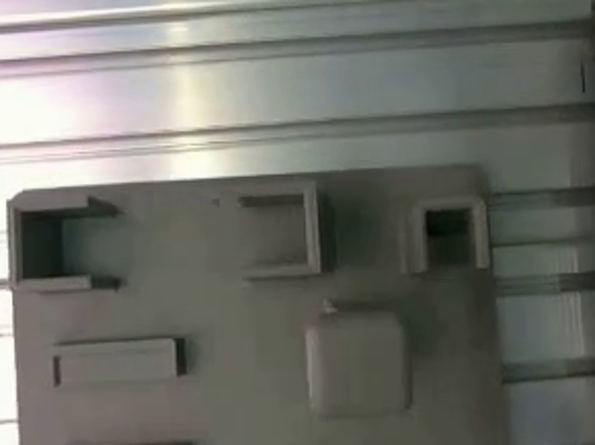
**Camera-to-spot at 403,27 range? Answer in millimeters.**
The spot at 403,27 sits about 381 millimeters away.

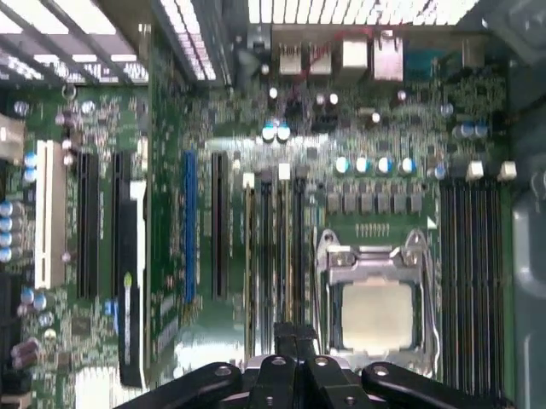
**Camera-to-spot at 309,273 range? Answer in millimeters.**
The spot at 309,273 sits about 211 millimeters away.

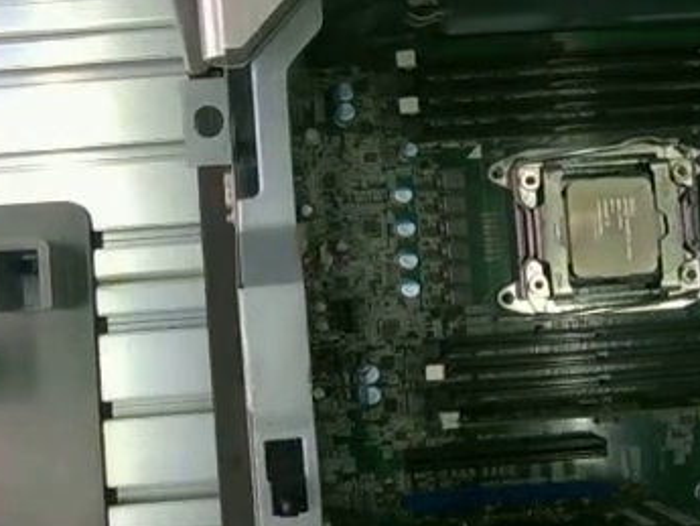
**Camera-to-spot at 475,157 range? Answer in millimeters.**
The spot at 475,157 sits about 370 millimeters away.

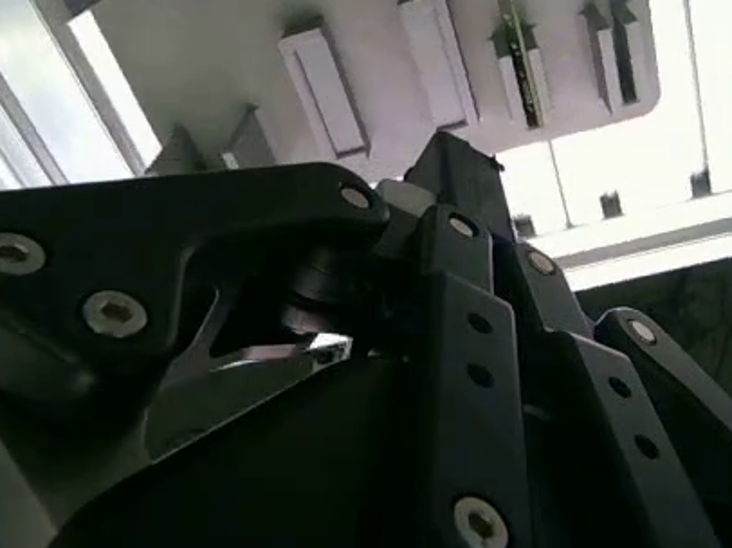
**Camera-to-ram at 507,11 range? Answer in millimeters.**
The ram at 507,11 sits about 260 millimeters away.

